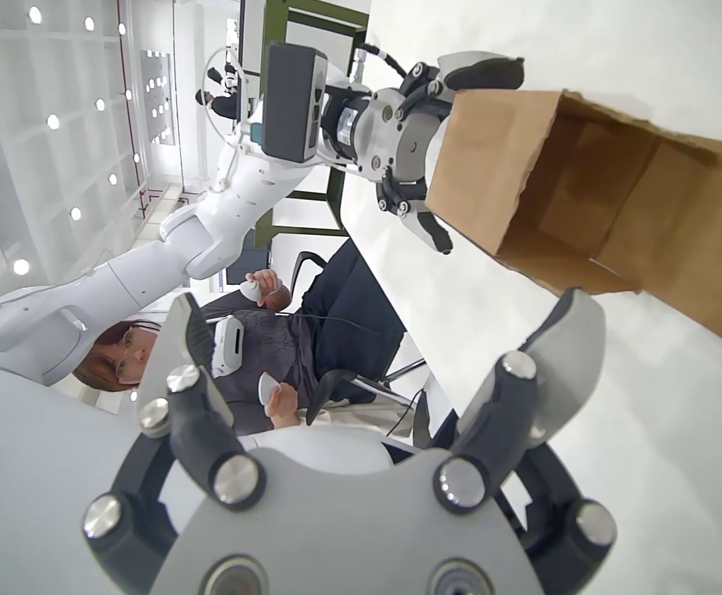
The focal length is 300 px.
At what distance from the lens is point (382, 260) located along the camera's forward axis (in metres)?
0.492

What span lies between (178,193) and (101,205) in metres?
1.375

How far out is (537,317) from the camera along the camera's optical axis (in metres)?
0.231

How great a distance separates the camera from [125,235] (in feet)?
18.840

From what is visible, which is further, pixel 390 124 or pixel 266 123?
pixel 390 124

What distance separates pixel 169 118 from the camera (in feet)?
18.575

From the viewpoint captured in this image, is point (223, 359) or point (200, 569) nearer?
point (200, 569)

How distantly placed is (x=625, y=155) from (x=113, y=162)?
788.2 cm

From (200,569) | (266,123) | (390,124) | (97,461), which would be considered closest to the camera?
(200,569)

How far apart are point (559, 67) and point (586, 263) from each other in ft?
0.478

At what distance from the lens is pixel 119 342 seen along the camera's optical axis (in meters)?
0.723

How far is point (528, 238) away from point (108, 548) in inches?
9.01

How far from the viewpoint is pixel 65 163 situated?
444.1cm

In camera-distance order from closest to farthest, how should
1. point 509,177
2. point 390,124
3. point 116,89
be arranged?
point 509,177, point 390,124, point 116,89

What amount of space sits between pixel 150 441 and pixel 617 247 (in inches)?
9.22

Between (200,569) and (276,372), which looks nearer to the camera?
(200,569)

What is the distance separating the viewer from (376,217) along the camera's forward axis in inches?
19.80

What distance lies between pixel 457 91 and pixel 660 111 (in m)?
0.115

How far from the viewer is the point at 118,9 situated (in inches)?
186.48

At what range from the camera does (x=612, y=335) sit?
0.178m

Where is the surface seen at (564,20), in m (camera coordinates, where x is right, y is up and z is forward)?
(0.145, 0.197, 0.177)

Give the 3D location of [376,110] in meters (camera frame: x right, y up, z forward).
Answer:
(0.012, 0.154, 0.229)

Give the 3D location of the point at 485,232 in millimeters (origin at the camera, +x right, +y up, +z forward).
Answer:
(70, 38, 165)
